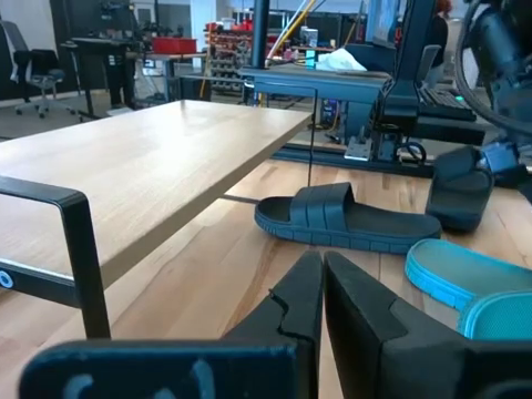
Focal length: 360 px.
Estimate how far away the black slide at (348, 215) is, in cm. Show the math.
Actual size: about 22.3 cm
Edge pixels: (257, 205), (440, 226)
Size in pixels = sqrt((440 - 257)^2 + (226 - 205)^2) = 184 px
Depth = focal length * actual size / size in pixels = 360 * 22.3 / 184 = 43.6 cm
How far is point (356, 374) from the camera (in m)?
0.072
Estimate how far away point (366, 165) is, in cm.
68.3
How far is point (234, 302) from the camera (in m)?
0.315
